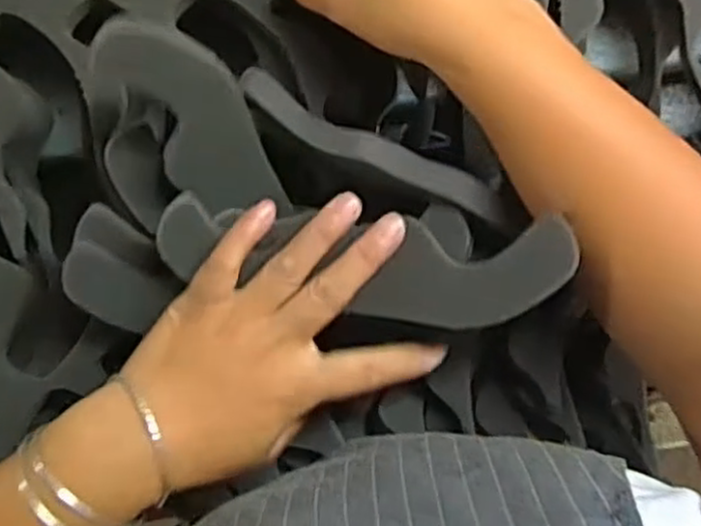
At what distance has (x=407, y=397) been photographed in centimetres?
43.8

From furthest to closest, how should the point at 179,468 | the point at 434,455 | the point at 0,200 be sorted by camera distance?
1. the point at 0,200
2. the point at 179,468
3. the point at 434,455

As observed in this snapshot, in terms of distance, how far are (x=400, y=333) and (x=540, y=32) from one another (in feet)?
0.53

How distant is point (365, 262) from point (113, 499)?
15.7cm

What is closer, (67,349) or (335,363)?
(335,363)

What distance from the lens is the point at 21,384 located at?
42.9 cm

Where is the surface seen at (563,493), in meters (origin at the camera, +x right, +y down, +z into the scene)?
(0.076, 0.082, 0.270)

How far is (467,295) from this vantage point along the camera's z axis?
14.46 inches

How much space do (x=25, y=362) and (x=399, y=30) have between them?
27.8 cm

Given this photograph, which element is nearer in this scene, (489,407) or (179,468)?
(179,468)

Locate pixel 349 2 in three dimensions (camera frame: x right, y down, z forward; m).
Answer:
(0.000, -0.127, 0.367)

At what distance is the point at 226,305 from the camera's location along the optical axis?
37.3 cm

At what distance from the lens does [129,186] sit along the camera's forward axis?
16.34 inches

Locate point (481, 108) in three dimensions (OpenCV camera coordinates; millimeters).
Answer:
(62, -74, 362)

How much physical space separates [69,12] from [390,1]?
0.633ft

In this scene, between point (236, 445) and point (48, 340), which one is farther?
point (48, 340)

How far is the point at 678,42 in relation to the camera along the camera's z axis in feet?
1.40

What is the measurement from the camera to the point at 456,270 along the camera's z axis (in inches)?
14.51

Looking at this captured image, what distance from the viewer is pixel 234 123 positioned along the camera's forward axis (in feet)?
1.30

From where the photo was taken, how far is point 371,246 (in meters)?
0.36

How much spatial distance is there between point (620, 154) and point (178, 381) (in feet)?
0.75

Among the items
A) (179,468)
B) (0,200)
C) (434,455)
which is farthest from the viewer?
(0,200)

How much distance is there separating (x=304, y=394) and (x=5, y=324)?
0.19 metres
